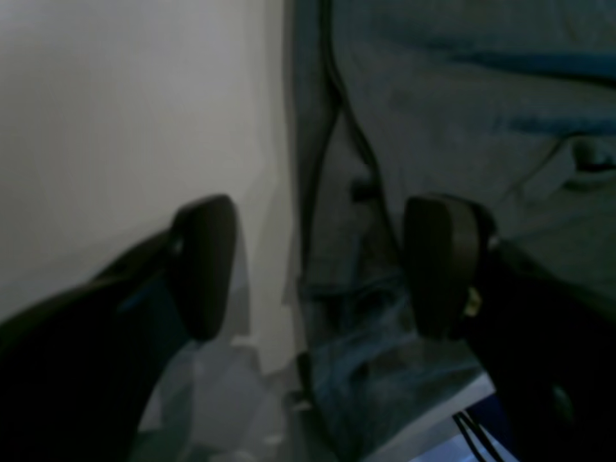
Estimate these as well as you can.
the point at (475,32) depth from viewpoint: 0.120 m
the point at (97,219) observed depth: 0.114 m
true distance the point at (446,146) to the point at (240,256): 0.086 m
the point at (344,269) depth from viewpoint: 0.121 m
camera range to the point at (446,146): 0.127 m
the point at (428,167) camera distance: 0.125 m
the point at (97,219) to the point at (428,167) dist: 0.113 m
the point at (240,256) distance to camera: 0.130 m
